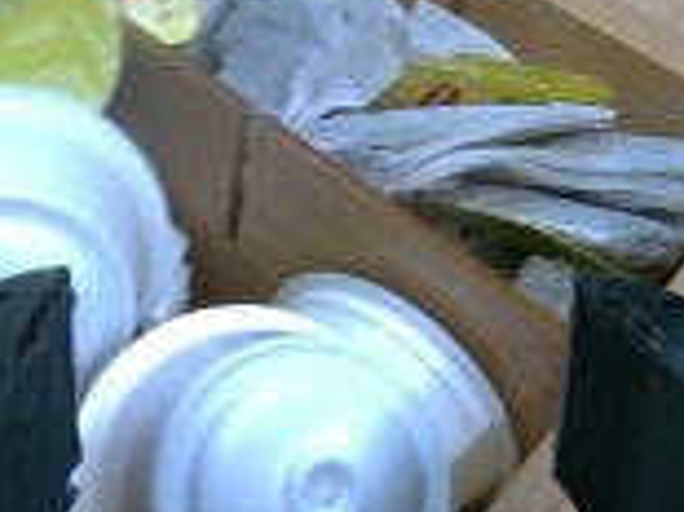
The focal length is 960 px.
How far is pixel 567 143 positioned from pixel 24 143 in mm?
90

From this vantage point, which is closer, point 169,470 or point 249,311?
point 169,470

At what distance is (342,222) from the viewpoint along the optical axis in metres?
0.16

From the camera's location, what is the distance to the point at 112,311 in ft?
0.44

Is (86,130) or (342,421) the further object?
(86,130)

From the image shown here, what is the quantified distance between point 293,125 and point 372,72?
1.7 cm

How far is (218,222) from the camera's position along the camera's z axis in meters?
0.18

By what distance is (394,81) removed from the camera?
17.5cm

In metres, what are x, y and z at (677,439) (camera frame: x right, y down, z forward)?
(0.027, 0.015, 0.080)

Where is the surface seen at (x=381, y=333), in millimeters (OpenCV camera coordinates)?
(6, 12, 151)

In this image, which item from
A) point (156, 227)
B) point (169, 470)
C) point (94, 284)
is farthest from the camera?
point (156, 227)

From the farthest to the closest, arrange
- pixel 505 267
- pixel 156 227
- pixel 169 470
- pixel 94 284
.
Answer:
pixel 505 267 > pixel 156 227 > pixel 94 284 > pixel 169 470

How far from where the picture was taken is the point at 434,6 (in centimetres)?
18.9

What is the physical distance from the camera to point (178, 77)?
16.5 centimetres

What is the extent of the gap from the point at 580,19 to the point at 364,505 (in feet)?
0.39

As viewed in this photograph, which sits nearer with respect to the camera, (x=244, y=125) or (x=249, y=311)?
(x=249, y=311)

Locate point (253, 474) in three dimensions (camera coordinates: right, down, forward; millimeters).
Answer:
(-10, 24, 106)

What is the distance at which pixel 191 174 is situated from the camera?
17.7cm

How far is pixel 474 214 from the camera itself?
0.16m

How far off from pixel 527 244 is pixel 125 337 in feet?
0.24

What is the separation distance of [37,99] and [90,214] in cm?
2.4

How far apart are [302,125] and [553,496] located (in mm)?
81

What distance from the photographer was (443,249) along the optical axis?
0.486 feet
